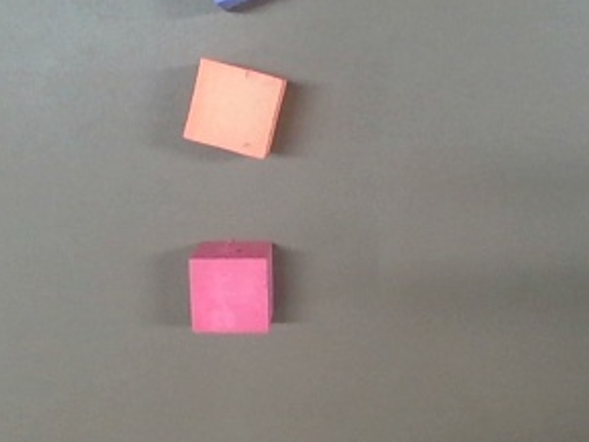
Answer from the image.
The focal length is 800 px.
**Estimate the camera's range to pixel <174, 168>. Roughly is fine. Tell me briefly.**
It's about 65 cm away.

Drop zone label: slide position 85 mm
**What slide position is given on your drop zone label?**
The label gives a slide position of 85 mm.

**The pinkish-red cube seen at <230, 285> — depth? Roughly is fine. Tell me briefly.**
Maybe 60 cm.

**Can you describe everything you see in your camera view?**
I'm looking down at a plain surface with a light orange block and a pink block on it, one above the other in the view. A small part of something blue is cut off at the top edge. The rest of the surface is empty, with a few soft shadows.

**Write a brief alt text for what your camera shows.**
Colorful blocks seen from above

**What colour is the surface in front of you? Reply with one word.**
Gray

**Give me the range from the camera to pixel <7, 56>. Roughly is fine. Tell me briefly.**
63 cm, roughly.

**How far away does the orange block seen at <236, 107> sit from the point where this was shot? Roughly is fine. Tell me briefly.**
The orange block seen at <236, 107> sits about 58 cm away.

